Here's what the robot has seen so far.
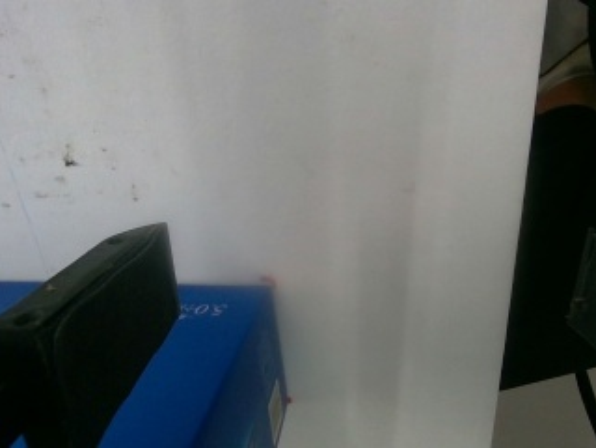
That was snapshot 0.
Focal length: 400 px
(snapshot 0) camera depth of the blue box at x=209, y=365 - 7.6 inches
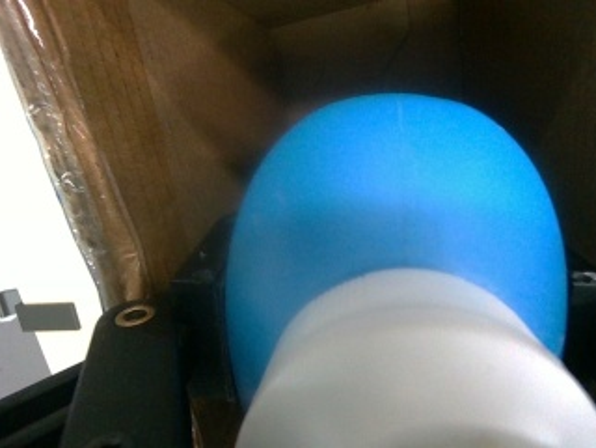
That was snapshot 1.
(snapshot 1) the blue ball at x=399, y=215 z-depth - 2.7 inches
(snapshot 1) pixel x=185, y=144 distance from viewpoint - 3.8 inches
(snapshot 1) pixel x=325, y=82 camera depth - 8.1 inches
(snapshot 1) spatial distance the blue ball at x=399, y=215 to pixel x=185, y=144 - 2.2 inches
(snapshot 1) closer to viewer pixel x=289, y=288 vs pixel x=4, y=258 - Pixel x=289, y=288
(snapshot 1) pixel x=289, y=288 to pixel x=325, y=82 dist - 6.2 inches
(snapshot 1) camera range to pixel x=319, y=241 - 2.8 inches
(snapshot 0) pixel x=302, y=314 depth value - 10.0 inches
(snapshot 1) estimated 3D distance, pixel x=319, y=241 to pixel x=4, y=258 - 11.4 inches
